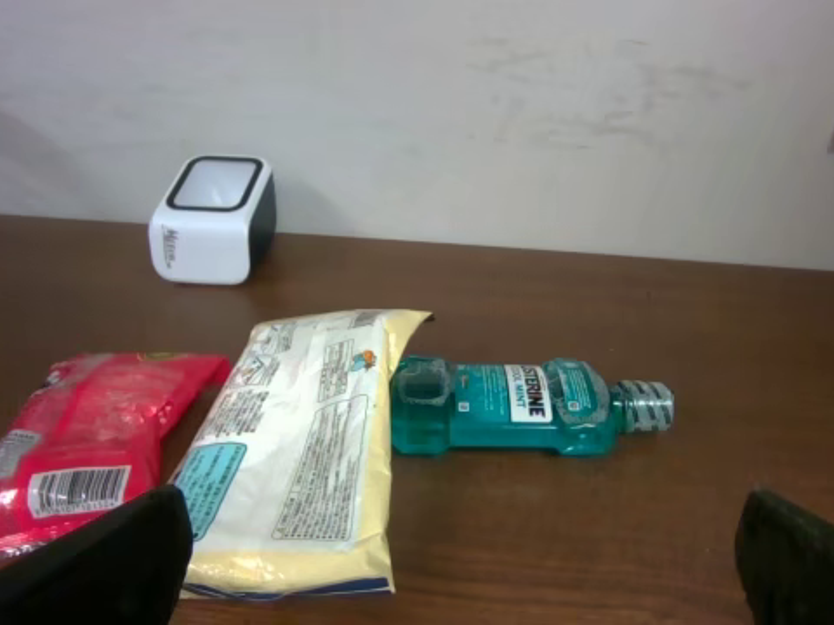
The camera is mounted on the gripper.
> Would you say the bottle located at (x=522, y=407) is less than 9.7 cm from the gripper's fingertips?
No
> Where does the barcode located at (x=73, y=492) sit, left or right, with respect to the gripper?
left
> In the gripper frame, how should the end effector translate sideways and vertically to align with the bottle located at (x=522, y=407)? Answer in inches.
right by 1.4 / down by 4.7
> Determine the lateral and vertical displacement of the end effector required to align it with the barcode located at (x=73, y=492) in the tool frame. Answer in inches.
left by 7.2 / down by 4.6
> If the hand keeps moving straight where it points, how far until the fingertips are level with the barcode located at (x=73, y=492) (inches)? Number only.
5.2
